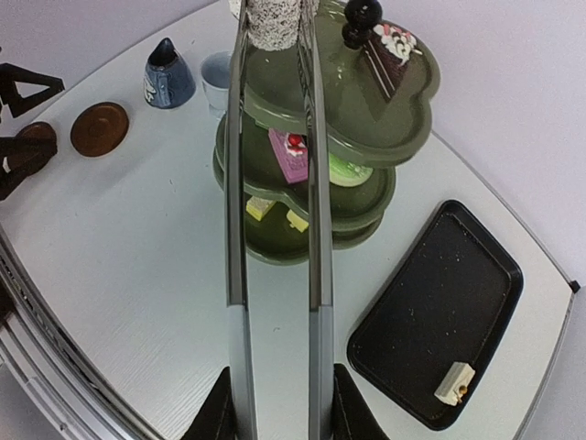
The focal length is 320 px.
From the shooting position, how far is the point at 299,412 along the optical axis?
38.0 cm

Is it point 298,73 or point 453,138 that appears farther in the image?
point 453,138

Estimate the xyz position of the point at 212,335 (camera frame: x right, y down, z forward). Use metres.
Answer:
(-0.099, 0.154, 0.398)

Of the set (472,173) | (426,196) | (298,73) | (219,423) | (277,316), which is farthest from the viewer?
(472,173)

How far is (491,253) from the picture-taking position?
50.8 cm

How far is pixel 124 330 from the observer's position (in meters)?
0.38

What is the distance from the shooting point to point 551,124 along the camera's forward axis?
383 mm

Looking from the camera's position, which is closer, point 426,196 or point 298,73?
point 298,73

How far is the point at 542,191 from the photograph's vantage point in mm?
480

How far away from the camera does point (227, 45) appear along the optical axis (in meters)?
0.57

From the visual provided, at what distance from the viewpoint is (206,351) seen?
0.39 metres

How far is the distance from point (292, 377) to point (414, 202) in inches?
13.71

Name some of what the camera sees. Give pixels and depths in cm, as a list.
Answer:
- dark green stand (407, 114): 25.1 cm
- chocolate slice (389, 50): 23.6 cm

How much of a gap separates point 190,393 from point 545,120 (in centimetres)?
69.4

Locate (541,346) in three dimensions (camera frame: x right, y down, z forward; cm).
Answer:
(52.8, 26.2, 46.6)

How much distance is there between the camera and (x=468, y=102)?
0.48 m

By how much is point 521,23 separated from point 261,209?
48.7 centimetres

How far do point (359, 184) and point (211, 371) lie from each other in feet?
1.00
